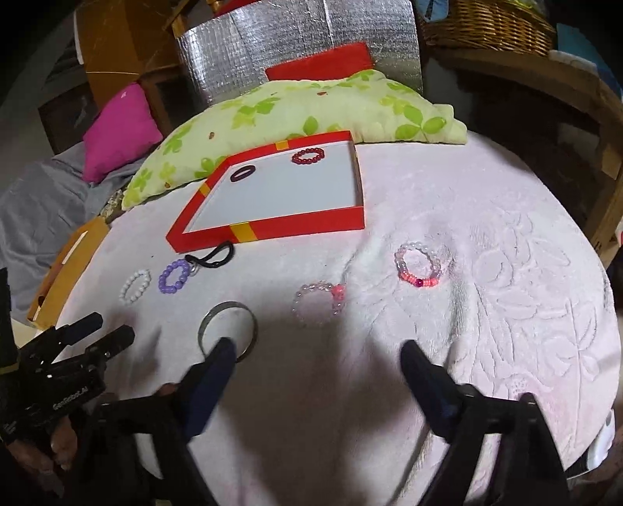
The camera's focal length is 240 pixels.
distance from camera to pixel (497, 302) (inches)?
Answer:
6.7 inches
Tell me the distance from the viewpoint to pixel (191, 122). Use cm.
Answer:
47.8 centimetres
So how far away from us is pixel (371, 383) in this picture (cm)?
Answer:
15.6 centimetres
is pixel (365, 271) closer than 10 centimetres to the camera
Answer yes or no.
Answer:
no
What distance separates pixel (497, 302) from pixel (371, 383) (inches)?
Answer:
5.4 inches
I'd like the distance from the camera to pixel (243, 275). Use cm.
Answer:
24.8 centimetres
